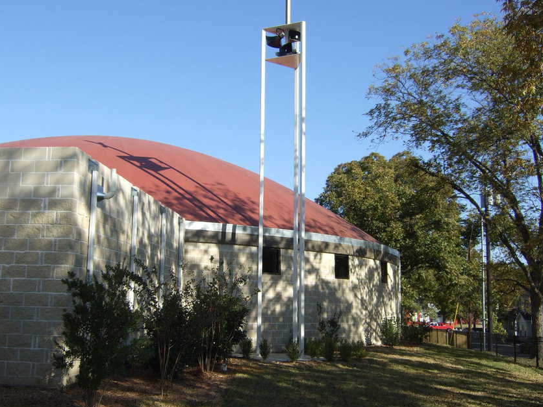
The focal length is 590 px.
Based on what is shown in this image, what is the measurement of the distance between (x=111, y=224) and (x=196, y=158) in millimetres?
12750

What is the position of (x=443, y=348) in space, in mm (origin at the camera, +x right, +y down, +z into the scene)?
(7074, 5942, 24516)

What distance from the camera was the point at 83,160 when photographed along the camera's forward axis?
30.0 feet

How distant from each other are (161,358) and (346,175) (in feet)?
105

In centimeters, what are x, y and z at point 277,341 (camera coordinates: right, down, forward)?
(17, 391, 1679)

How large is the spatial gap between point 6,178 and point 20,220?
28.0 inches

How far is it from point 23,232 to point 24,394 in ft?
7.63

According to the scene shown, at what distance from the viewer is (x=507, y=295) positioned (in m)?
34.4

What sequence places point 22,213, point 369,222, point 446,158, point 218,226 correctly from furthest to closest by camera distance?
point 369,222, point 446,158, point 218,226, point 22,213

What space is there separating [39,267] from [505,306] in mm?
47661

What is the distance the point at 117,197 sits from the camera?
10.8 metres

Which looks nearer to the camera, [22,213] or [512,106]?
[22,213]

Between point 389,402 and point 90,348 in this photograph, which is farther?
point 389,402

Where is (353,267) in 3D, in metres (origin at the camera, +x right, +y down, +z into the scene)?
(2.69, 2.12, 19.58)

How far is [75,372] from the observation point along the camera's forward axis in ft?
29.5

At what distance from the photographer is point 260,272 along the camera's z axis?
1531 cm

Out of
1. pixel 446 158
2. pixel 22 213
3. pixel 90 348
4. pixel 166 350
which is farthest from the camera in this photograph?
pixel 446 158

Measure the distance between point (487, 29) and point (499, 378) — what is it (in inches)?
473

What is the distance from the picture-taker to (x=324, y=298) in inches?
718

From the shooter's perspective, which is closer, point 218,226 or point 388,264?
point 218,226

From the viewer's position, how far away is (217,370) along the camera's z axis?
489 inches

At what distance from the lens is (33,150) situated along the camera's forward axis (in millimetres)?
8954

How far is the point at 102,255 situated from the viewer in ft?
32.5
